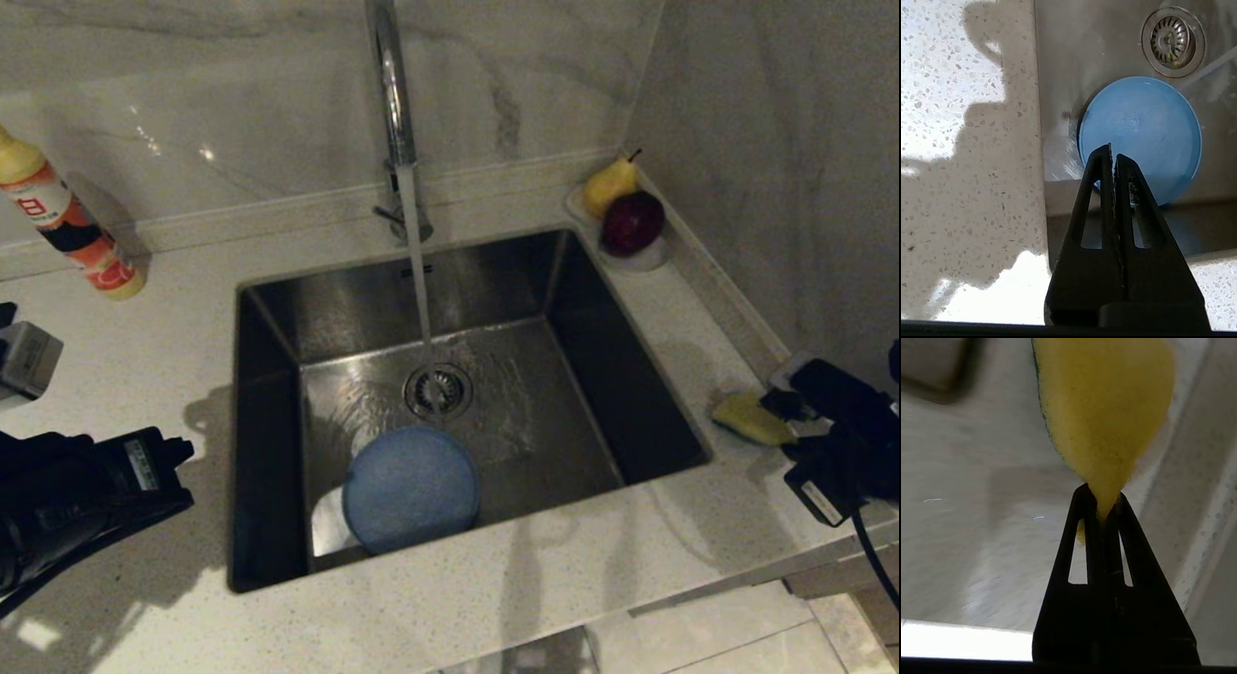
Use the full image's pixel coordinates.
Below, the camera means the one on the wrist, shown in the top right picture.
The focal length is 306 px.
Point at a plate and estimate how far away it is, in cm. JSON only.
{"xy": [1140, 135], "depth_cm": 47.1}
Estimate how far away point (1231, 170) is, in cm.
52.1
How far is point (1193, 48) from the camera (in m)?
0.516
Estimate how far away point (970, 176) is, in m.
0.222
